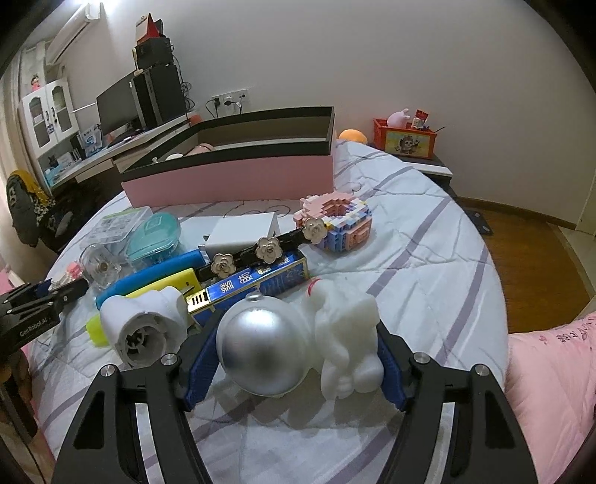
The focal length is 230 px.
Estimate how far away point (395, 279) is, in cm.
13.9
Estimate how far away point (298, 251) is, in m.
0.142
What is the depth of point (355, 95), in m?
1.027
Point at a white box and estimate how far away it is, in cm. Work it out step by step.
Position in the image: (238, 232)
Edges: (205, 245), (276, 215)
Apparent size = sqrt((276 - 205)^2 + (245 - 215)^2) = 77 px
Physical size ≈ 5.8 cm
Depth = focal length * physical size / apparent size = 230 * 5.8 / 77 = 17.3 cm
